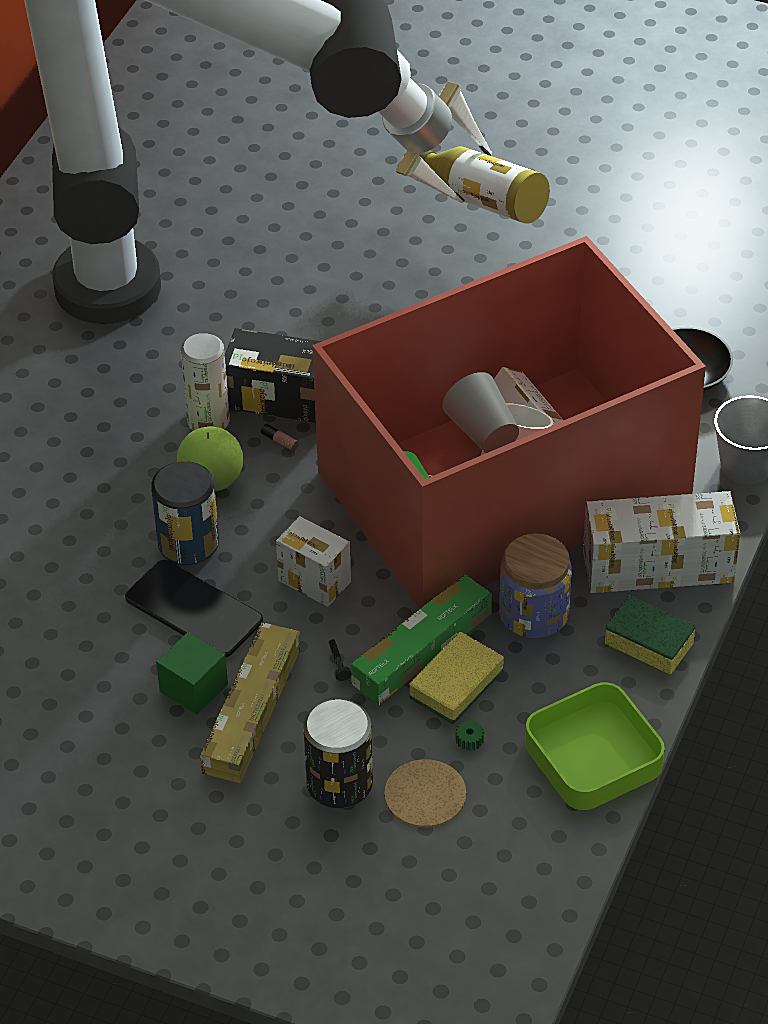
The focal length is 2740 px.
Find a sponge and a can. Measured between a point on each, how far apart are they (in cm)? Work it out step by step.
Sponge: at (456, 677), depth ~ 312.3 cm
Can: at (185, 512), depth ~ 320.6 cm
Offset across the image ~ 36.7 cm
Depth offset = 320.6 - 312.3 = 8.3 cm
Straight-line distance = sqrt(offset across the image**2 + depth offset**2) = sqrt(36.7**2 + 8.3**2) = 37.6 cm
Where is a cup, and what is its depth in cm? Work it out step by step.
Pixel: (481, 411)
Edges: (461, 380), (496, 448)
Size in the image = sqrt((496 - 461)**2 + (448 - 380)**2) = 76 px
Real size ~ 9.0 cm
Distance = focal length * real size / size in the image = 2740 * 9.0 / 76 = 324.5 cm
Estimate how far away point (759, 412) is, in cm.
335.9
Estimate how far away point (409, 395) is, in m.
3.355
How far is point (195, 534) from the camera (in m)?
3.239
